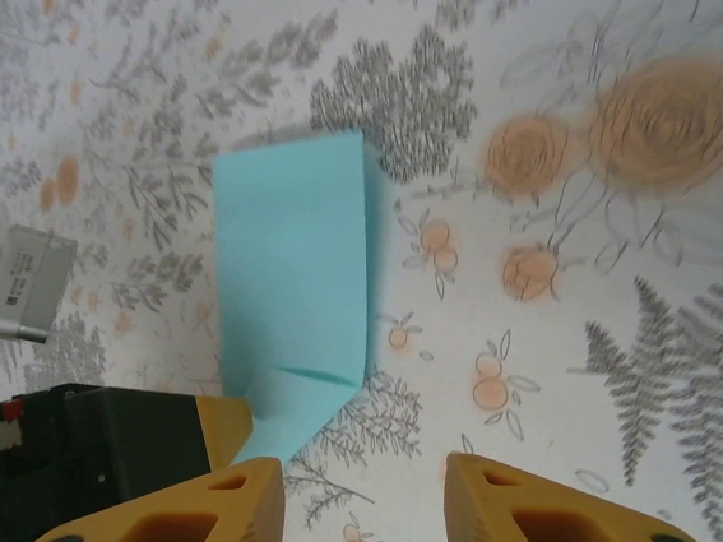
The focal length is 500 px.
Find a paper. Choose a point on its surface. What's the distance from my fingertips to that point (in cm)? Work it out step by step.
Where the fingertips would meet: at (365, 481), depth ≈ 9.4 cm
Paper: at (291, 274), depth ≈ 23.1 cm
Forward = object depth - fingertip depth = 23.1 - 9.4 = 13.7 cm
Right of the fingertips ≈ -3.3 cm
Down from the fingertips ≈ -4.5 cm
Total distance = √(forward² + right² + down²) = √(13.7² + (-3.3)² + (-4.5)²) = 14.8 cm
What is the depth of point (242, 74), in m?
0.263
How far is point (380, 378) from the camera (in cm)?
20.6
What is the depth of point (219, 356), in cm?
27.1
